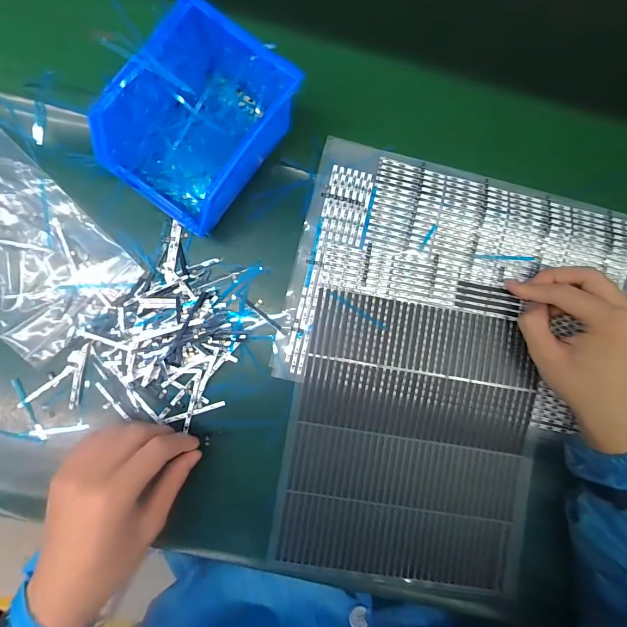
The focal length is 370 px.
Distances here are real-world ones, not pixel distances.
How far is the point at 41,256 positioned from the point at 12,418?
0.473 feet

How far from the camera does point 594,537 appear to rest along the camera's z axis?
312 mm

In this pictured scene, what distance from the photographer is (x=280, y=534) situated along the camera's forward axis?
1.091 feet

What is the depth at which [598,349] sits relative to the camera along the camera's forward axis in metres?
0.29

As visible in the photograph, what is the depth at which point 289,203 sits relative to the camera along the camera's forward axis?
338 millimetres

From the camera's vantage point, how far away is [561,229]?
1.120 feet

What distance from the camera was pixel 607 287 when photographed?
11.38 inches

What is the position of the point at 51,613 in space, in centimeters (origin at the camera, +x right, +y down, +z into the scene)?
(-16.8, 19.2, 23.6)

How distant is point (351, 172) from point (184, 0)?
17.7 cm

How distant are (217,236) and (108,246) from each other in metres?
0.10

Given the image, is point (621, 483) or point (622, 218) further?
point (622, 218)

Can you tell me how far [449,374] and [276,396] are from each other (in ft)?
0.53

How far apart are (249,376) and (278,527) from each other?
0.14 m

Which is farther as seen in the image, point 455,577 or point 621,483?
point 455,577

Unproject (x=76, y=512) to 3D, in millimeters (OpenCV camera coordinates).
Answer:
(-154, 130, 239)

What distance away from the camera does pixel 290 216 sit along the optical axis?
0.34m

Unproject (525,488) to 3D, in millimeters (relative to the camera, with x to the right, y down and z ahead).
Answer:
(199, 164, 345)

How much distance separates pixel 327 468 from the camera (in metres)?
0.34

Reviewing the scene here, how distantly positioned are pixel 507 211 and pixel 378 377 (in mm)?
196

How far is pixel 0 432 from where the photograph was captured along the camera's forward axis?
323mm
